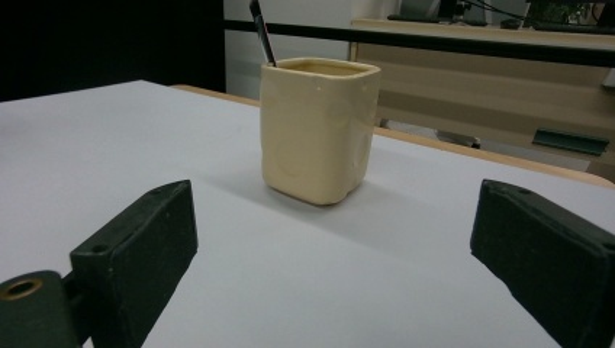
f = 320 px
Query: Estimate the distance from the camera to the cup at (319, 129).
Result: 23.0 cm or so.
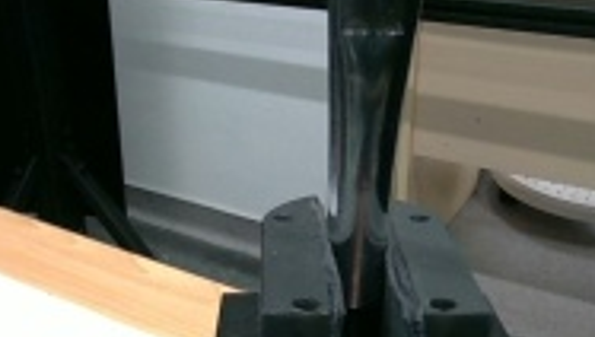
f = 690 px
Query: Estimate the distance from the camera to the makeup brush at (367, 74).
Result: 8.5 cm or so.
